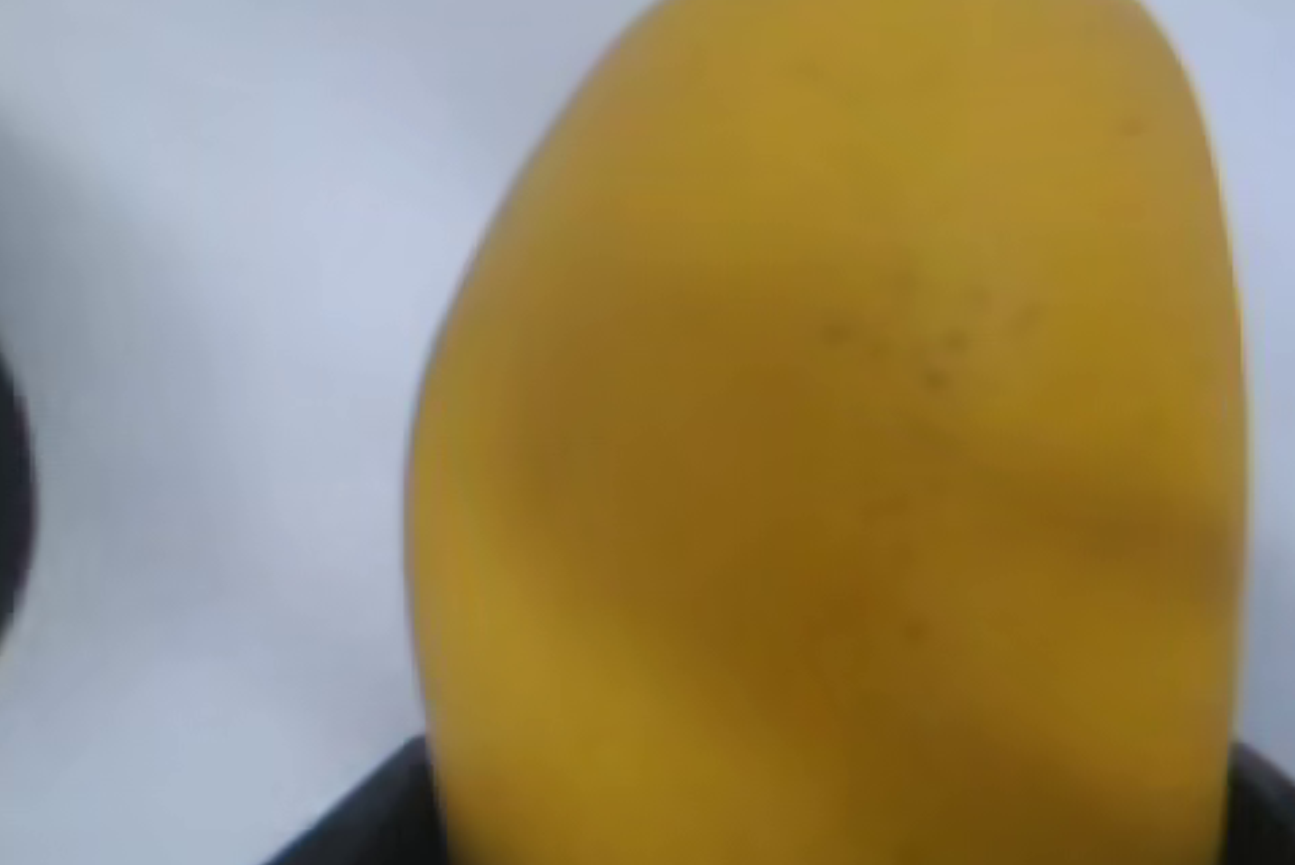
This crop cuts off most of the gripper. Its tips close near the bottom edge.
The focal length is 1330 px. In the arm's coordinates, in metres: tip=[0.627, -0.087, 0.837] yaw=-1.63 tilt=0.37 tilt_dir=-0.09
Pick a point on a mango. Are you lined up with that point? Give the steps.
Mango: pixel (827, 478)
Going straight down, the gripper lands at: (819, 828)
Offset right in the image ≈ 0.000 m
Offset up in the image ≈ 0.032 m
Image right, in the arm's axes = (cos(yaw), sin(yaw)) = (cos(-1.63), sin(-1.63)) = (-0.059, -0.998)
Image up, in the arm's axes = (-sin(yaw), cos(yaw)) = (0.998, -0.059)
Move = offset right × image right + offset up × image up = 0.000 × (-0.059, -0.998) + 0.032 × (0.998, -0.059) = (0.032, -0.002) m
Goal = tip + move = (0.627, -0.087) + (0.032, -0.002) = (0.659, -0.089) m
Distance to move = √(0.032² + (-0.002)²) = 0.032 m
Lined up (within 0.02 m)? 0.032 ≥ 0.02, so no
